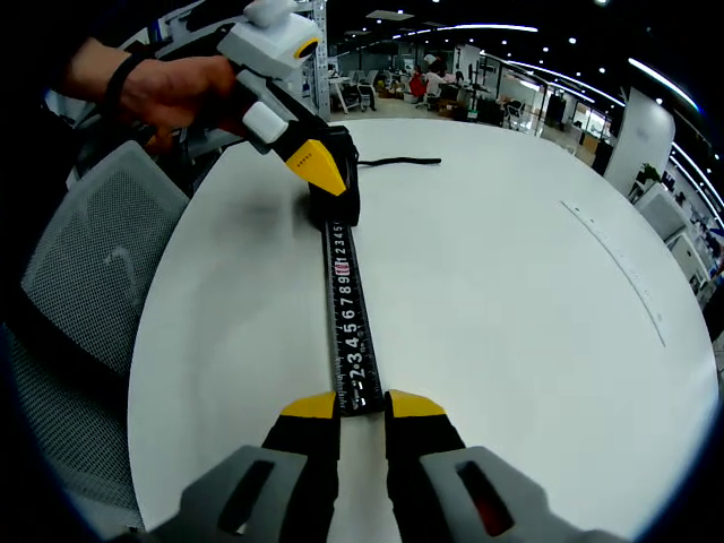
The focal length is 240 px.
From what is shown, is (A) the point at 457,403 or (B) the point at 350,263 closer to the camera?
(A) the point at 457,403

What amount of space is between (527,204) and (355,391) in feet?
1.039

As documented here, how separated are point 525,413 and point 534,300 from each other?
0.314 ft

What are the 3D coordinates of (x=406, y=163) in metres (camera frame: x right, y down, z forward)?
(0.060, -0.171, 0.319)

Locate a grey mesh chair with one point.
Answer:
(92, 273)

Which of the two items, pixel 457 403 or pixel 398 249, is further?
pixel 398 249

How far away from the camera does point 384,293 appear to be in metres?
0.171

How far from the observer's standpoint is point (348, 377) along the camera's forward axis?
116mm

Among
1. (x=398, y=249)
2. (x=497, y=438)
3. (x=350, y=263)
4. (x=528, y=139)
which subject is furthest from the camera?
(x=528, y=139)

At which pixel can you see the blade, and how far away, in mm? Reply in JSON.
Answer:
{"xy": [347, 299], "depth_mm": 153}

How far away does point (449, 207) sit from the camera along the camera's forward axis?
0.244m

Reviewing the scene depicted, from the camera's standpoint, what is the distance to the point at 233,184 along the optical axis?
29.9 cm

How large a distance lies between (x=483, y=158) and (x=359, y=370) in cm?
41.9

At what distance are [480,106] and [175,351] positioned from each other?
17.047 ft

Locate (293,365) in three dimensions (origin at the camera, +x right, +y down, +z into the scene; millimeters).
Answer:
(-45, 53, 136)

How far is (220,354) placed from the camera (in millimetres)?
138

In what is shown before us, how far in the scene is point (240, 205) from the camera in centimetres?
25.8

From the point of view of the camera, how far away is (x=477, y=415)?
4.46 inches

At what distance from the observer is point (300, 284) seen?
0.581 ft
